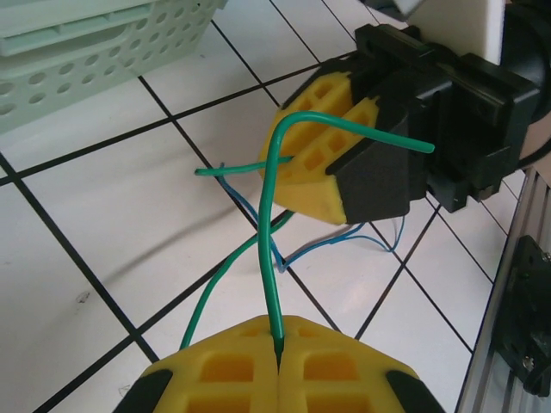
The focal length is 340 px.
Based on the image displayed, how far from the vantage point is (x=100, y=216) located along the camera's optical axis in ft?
0.60

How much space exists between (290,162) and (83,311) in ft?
0.40

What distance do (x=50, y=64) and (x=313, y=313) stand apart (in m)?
0.20

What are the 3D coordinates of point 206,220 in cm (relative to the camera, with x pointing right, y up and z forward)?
(-4.3, -0.8, 21.5)

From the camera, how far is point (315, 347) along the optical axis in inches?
2.88

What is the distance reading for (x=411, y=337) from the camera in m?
0.27

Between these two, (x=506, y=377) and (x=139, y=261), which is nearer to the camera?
(x=139, y=261)

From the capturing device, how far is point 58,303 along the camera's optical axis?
0.16 m

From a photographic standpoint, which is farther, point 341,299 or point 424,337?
point 424,337

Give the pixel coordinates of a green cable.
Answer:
(263, 241)

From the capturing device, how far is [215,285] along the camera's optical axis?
200 mm

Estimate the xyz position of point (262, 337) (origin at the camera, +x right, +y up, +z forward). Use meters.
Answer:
(-0.003, -0.030, 0.078)

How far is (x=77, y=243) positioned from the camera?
172 mm

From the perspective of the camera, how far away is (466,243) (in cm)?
36.6

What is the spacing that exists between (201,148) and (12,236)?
0.392 ft

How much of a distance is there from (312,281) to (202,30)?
0.642 feet

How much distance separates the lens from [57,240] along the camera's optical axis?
0.550 feet

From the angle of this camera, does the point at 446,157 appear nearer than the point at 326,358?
No
